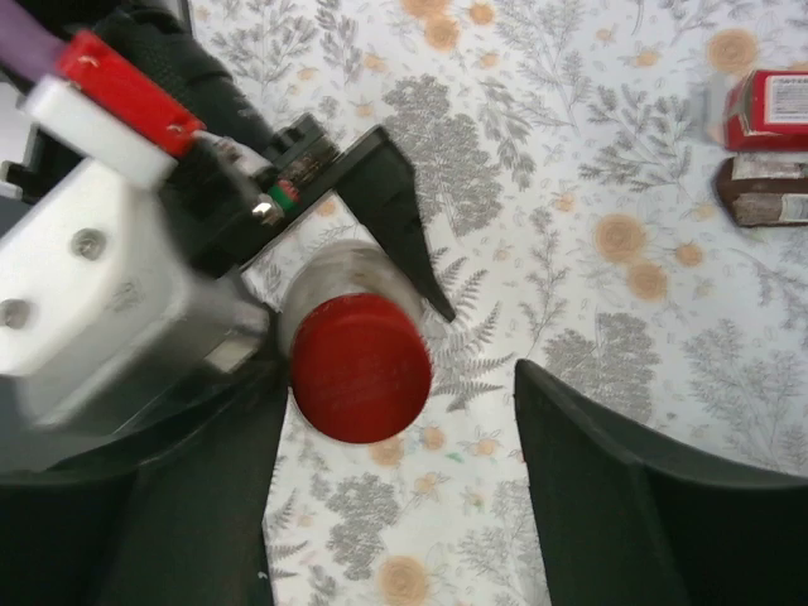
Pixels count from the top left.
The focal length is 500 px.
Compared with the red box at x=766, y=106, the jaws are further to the left in the image.
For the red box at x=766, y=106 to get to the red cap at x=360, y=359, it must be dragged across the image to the left.
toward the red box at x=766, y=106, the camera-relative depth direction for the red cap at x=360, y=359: farther
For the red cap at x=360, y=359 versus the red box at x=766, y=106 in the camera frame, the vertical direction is down.
